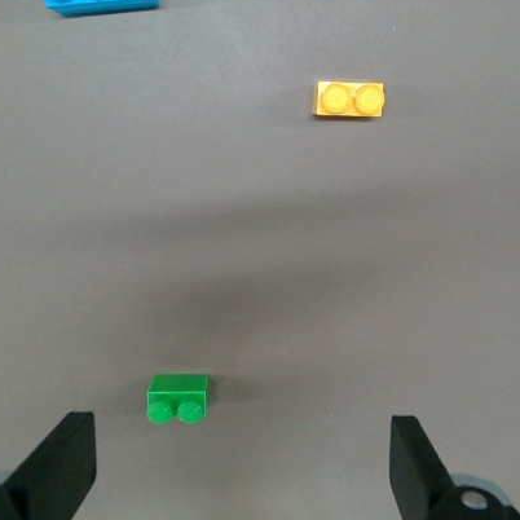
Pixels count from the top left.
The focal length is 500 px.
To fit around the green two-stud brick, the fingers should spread 45 mm.
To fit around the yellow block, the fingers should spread 29 mm.
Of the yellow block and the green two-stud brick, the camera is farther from the green two-stud brick.
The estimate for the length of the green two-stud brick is 64 mm.
